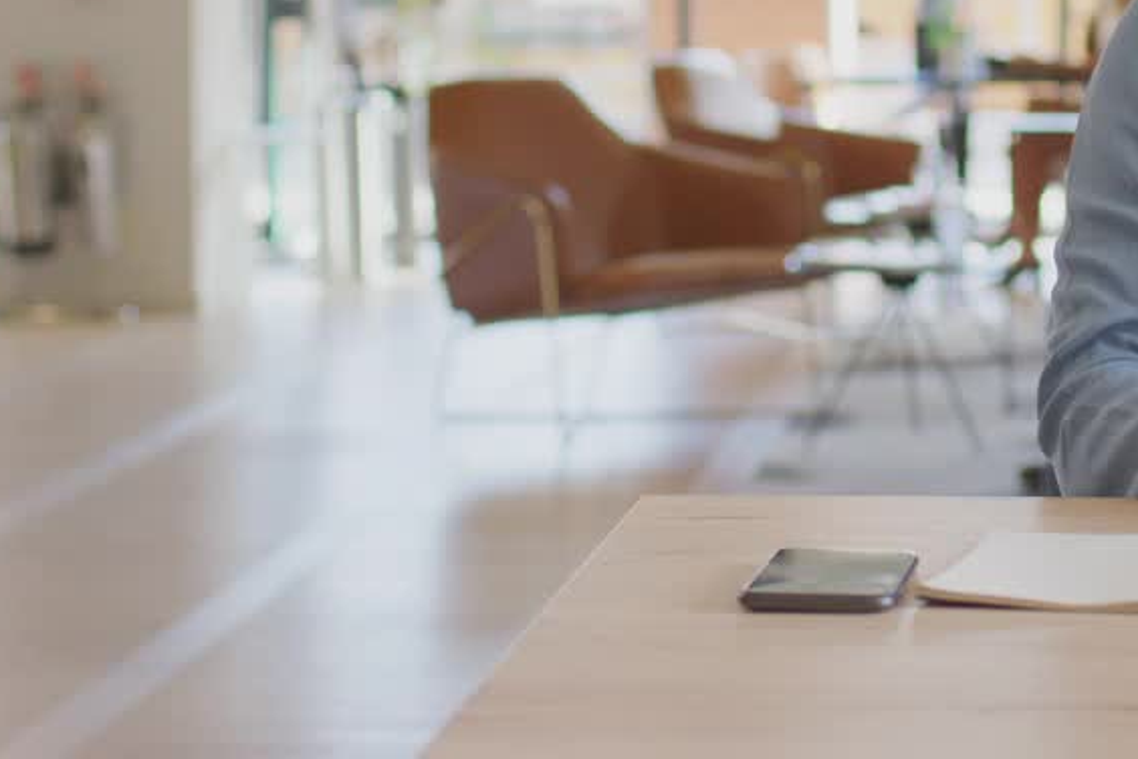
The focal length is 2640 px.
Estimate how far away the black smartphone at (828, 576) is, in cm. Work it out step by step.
Opposite edges: (750, 581), (914, 579)
True size parallel to the image plane ≈ 8.3 cm
Size in the image = √((914 − 750)² + (581 − 579)²) = 164 px
Depth = focal length × true size / size in the image = 2640 × 8.3 / 164 = 133.6 cm
